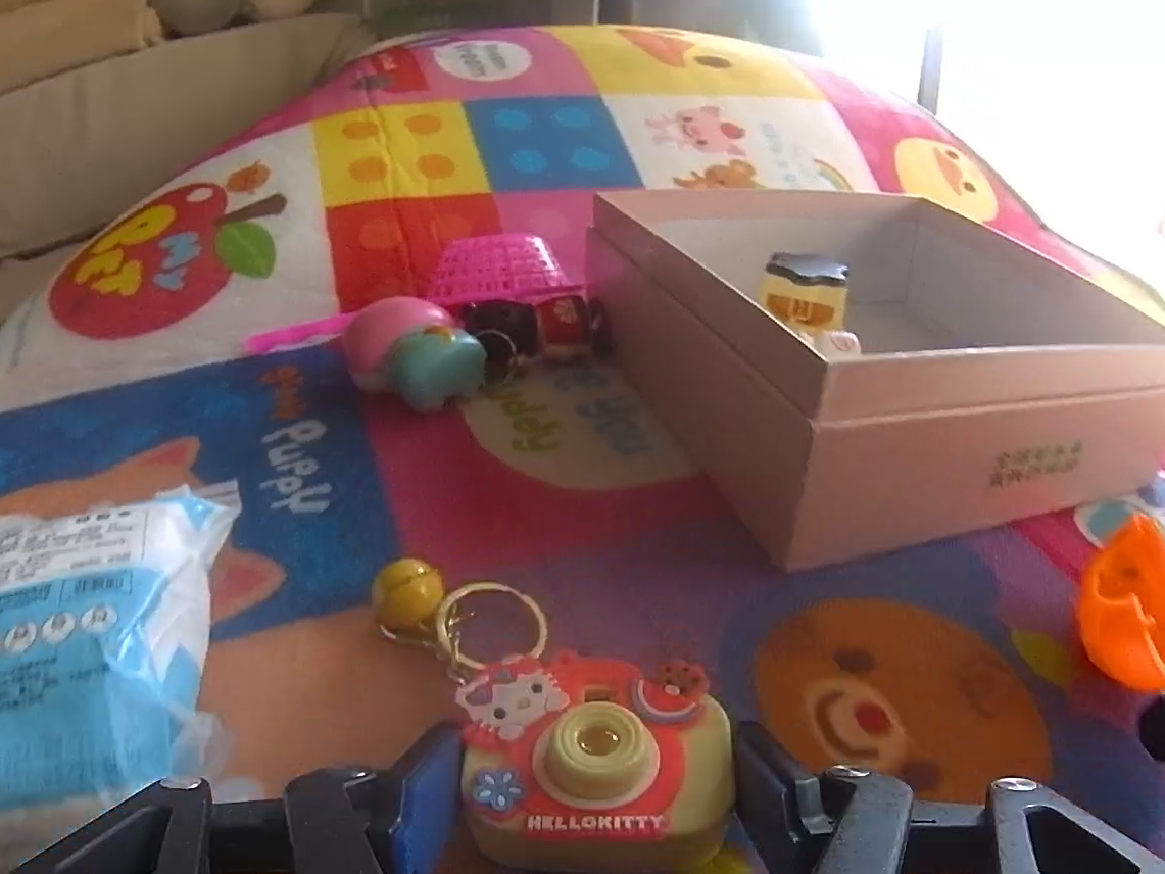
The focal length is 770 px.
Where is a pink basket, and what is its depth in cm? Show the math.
Pixel: (502, 266)
Endpoints: (436, 272), (559, 265)
Apparent span = √((559 − 436)² + (272 − 265)²) = 123 px
True span ≈ 5.6 cm
Distance = focal length × true span ÷ apparent span = 770 × 5.6 ÷ 123 = 35.1 cm
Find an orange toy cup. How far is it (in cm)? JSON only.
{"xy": [1138, 631], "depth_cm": 16.6}
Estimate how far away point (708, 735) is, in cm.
12.9
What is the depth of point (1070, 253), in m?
0.55
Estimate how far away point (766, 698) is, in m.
0.19
